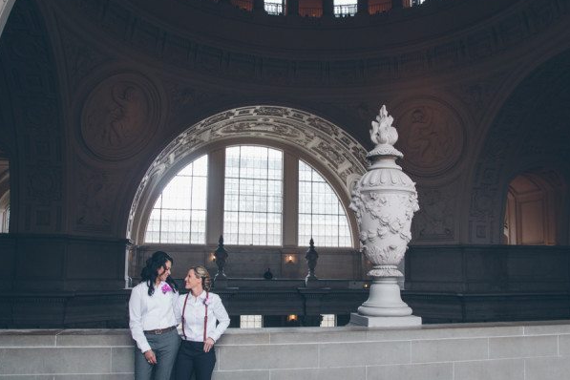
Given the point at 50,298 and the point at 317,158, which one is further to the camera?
the point at 317,158

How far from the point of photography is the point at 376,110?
18669 mm

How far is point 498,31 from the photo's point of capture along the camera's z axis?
16095 mm

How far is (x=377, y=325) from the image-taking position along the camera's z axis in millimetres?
6328

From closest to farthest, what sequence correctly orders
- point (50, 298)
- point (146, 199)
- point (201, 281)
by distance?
point (201, 281) < point (50, 298) < point (146, 199)

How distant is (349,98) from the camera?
742 inches

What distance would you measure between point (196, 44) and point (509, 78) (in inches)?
387

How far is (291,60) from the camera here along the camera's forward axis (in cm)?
1862

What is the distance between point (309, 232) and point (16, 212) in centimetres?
1322

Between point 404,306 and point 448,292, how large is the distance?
11185mm

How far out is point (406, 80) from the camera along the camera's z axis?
59.7 feet

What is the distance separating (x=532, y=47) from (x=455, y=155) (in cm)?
401

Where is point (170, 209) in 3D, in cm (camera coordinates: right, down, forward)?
(-508, 88, 2380)

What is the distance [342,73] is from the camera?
18799mm

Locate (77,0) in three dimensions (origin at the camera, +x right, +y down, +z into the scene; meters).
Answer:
(-5.40, -4.93, 14.24)

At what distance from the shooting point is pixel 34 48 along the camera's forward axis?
1357 centimetres

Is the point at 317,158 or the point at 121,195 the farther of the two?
the point at 317,158

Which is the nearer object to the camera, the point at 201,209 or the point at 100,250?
the point at 100,250

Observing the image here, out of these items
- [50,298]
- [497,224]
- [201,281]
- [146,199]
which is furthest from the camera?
[146,199]

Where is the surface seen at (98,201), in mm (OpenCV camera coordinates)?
(-5505, 360, 15927)

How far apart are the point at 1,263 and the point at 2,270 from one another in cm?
18

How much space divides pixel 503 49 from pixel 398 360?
1308 centimetres

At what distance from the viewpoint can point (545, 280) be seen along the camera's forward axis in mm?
17659
